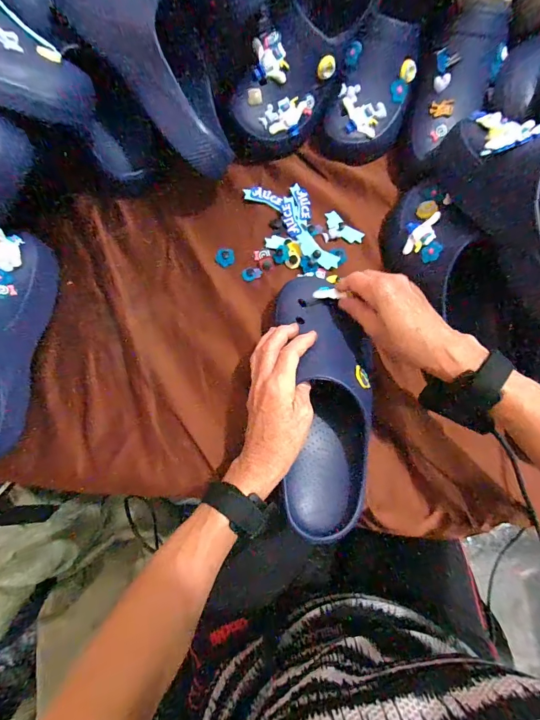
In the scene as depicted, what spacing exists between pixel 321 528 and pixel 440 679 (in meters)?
0.162

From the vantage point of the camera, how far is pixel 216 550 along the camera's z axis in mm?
294

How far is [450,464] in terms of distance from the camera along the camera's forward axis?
40.8cm

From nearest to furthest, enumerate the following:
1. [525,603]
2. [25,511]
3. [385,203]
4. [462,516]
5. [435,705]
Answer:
[435,705], [462,516], [385,203], [25,511], [525,603]

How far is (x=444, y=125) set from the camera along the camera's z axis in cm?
47.9

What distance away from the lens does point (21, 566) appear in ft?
2.413

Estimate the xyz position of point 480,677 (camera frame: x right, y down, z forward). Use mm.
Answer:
(130, 196, 209)

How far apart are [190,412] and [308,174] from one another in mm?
376

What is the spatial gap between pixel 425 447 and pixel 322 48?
1.669 feet

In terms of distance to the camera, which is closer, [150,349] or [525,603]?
[150,349]

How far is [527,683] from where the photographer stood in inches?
7.78

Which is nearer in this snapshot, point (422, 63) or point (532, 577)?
point (422, 63)

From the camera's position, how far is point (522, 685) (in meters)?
0.196

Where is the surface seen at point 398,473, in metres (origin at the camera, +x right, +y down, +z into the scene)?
(0.148, 0.131, 0.405)

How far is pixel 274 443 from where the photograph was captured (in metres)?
0.331

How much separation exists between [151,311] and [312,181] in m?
0.295

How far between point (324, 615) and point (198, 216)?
0.524 meters

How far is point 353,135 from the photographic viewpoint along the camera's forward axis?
50.0 cm

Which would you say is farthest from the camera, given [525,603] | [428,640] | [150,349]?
[525,603]

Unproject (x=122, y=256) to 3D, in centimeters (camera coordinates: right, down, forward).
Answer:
(-20.2, -14.0, 50.9)

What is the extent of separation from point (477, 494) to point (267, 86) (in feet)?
1.851

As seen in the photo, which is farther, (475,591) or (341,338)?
(475,591)

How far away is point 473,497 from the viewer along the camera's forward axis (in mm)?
398
